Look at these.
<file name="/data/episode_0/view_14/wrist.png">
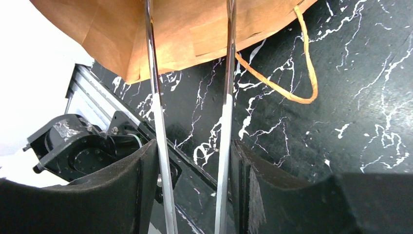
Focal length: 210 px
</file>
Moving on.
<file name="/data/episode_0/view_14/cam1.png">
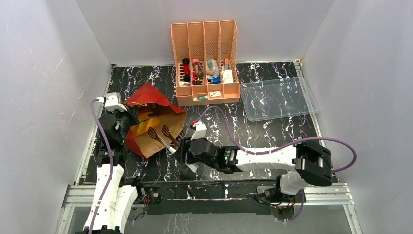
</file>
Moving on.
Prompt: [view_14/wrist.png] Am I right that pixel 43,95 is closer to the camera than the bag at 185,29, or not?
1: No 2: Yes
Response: 1: No

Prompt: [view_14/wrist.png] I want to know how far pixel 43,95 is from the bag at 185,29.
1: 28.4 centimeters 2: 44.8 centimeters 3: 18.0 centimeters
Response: 2: 44.8 centimeters

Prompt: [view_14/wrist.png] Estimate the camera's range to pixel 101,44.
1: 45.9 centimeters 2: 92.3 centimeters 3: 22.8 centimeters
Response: 3: 22.8 centimeters

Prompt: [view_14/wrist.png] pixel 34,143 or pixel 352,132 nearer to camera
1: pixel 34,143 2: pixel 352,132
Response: 2: pixel 352,132

